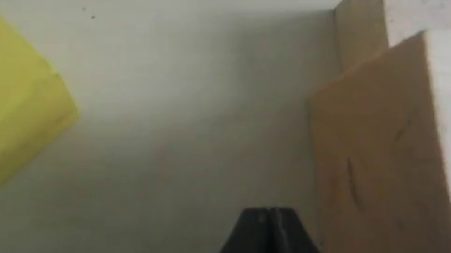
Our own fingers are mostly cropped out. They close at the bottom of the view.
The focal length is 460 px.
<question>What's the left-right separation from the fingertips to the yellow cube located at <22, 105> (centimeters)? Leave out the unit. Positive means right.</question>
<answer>-6</answer>
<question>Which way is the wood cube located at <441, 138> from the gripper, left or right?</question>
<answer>right</answer>
